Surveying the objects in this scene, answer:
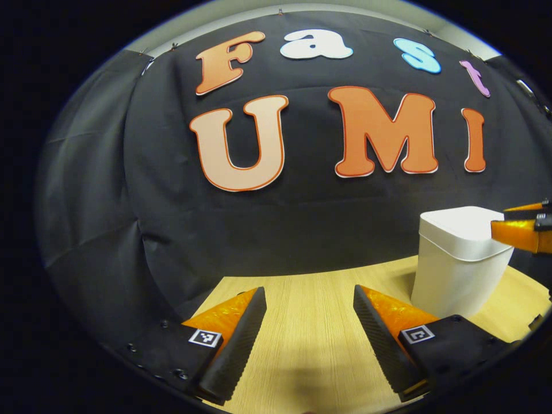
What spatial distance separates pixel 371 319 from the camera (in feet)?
0.284

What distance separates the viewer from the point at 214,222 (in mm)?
607

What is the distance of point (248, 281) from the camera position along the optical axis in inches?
25.78

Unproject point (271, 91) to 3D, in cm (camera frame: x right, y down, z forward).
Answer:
(-3.2, -38.3, 44.6)

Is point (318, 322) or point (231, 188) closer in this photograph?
point (318, 322)

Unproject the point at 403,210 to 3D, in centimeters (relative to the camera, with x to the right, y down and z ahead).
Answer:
(41.7, 1.3, 50.4)

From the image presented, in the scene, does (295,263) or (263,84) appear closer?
(263,84)

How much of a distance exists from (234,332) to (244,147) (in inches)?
20.37

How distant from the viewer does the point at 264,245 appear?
0.610 m

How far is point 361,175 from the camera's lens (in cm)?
48.9

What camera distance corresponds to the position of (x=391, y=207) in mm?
507

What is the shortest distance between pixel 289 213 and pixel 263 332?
1.317ft

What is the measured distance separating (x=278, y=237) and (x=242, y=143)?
351 mm

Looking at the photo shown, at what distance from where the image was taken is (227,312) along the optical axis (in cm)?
10.4

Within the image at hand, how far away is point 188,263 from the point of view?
2.178 ft

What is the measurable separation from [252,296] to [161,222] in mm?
632

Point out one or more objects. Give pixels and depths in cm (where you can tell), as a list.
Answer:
- white garbage bin (460, 261)
- wooden table (313, 322): 38.6 cm
